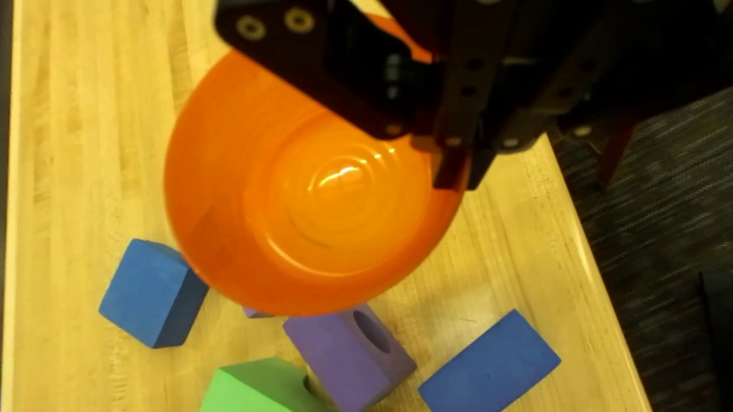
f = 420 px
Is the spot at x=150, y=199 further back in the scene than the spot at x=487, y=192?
Yes.
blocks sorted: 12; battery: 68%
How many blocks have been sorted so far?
12 blocks
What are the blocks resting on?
The blocks are resting on a wooden table.
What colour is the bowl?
The bowl is orange.
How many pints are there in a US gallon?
There are eight pints in a US gallon.
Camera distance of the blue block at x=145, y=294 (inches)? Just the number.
16.7
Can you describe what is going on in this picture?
A dark gripper is holding an orange bowl by its rim above a light wooden table. Several blocks in blue, purple and green lie on the table near the bowl. A dark patterned floor shows past the table's edge.
